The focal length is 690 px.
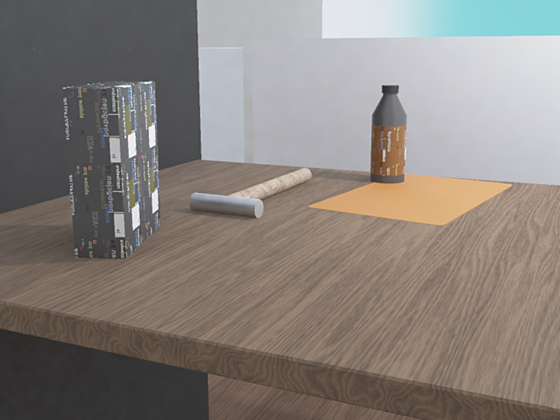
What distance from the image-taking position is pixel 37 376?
1.12 m

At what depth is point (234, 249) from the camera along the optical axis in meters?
0.83

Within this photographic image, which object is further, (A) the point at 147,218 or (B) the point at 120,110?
(A) the point at 147,218

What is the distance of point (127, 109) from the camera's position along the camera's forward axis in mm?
792

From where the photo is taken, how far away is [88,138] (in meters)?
0.77

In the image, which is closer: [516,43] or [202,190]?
[202,190]

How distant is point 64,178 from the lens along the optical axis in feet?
3.73

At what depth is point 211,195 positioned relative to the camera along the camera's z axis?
3.325 feet

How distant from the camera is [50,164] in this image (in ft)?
3.62

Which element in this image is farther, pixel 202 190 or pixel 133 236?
pixel 202 190

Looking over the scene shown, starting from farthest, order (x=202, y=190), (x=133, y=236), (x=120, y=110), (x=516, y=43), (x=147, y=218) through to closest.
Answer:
1. (x=516, y=43)
2. (x=202, y=190)
3. (x=147, y=218)
4. (x=133, y=236)
5. (x=120, y=110)

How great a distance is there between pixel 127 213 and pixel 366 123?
0.97 meters

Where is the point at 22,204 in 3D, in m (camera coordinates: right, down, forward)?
(-0.394, -0.009, 1.055)

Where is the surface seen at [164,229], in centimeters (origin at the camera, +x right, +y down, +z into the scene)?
(-15.6, 2.6, 92.8)

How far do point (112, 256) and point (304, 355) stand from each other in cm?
33.7

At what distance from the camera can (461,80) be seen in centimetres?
154.6

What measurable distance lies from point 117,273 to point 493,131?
3.464 ft

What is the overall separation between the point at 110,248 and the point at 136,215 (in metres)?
0.06

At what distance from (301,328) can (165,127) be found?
873mm

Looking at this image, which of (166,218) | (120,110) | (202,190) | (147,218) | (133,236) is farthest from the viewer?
(202,190)

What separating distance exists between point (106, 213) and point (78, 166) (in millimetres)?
61

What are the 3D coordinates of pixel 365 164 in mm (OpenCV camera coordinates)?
(209, -110, 1681)

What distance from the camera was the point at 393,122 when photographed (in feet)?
3.97
